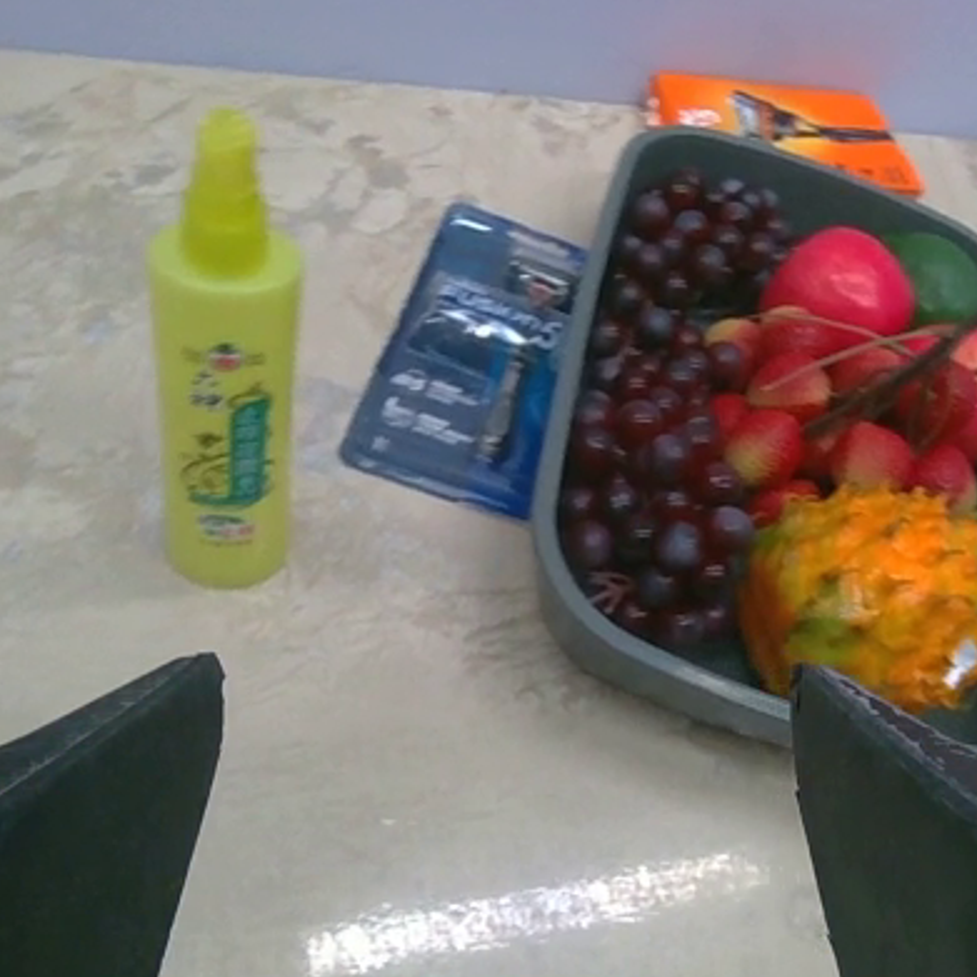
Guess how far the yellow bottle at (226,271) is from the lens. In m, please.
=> 0.270
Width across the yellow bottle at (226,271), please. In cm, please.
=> 4.1
